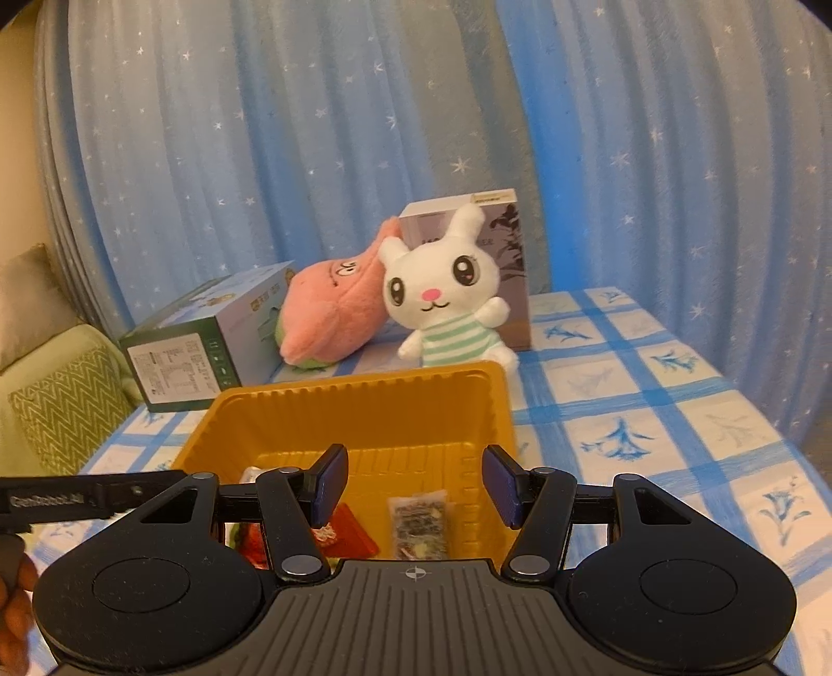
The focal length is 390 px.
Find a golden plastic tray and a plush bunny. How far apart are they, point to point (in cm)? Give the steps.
Golden plastic tray: pixel (417, 430), depth ≈ 33.7 cm
Plush bunny: pixel (440, 287), depth ≈ 36.7 cm
Difference in the image plane ≈ 13.3 cm
Depth difference = 36.7 - 33.7 = 3.0 cm
Distance = √(difference in the image plane² + depth difference²) = √(13.3² + 3.0²) = 13.6 cm
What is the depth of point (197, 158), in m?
0.70
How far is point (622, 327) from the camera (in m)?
0.47
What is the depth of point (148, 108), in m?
0.68
